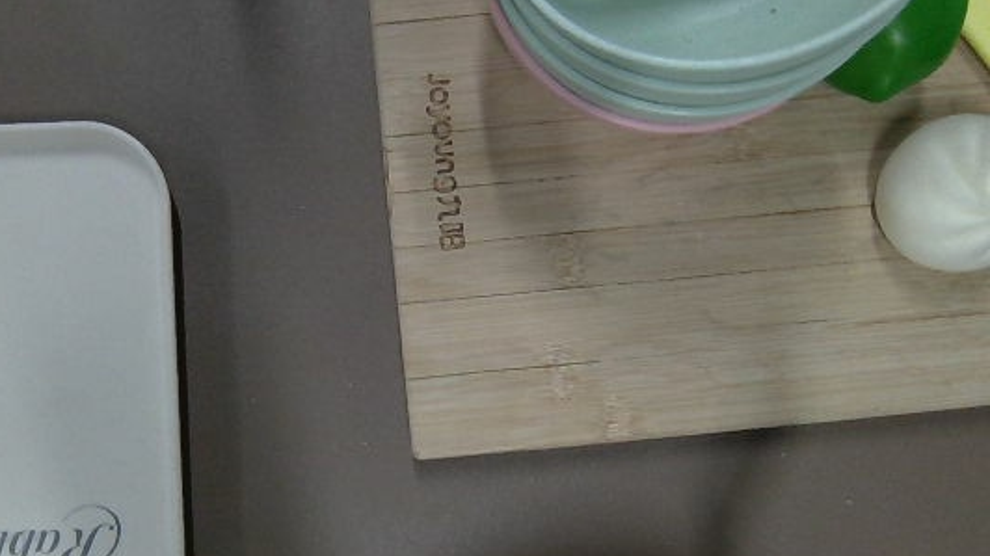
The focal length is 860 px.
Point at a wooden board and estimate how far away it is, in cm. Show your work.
Pixel: (637, 259)
Endpoints: (390, 197), (889, 153)
Size in the image = sqrt((889 - 390)^2 + (197 - 153)^2) = 501 px
Physical size ≈ 20.2 cm
Depth = focal length * physical size / size in the image = 860 * 20.2 / 501 = 34.7 cm
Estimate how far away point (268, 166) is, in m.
0.362
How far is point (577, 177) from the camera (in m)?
0.347
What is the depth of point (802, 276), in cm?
34.8
